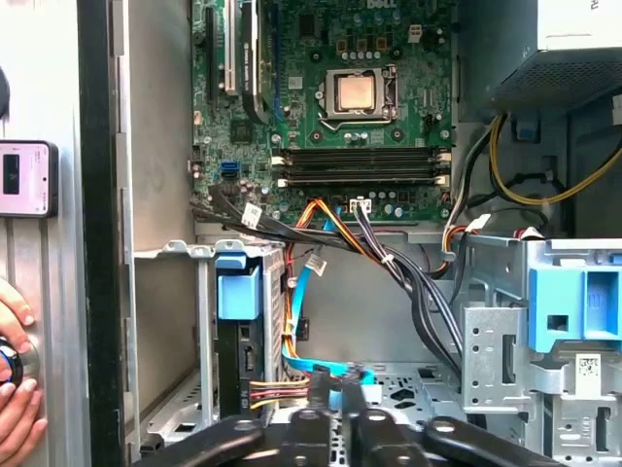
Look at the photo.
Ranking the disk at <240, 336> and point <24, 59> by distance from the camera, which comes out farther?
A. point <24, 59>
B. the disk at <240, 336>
A
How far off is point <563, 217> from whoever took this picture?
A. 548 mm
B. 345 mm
B
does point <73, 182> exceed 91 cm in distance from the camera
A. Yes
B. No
B
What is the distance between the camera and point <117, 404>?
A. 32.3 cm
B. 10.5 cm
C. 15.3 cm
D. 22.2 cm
D
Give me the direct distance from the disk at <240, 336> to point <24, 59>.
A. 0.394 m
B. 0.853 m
A
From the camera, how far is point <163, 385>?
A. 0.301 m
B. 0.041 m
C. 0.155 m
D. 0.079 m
A
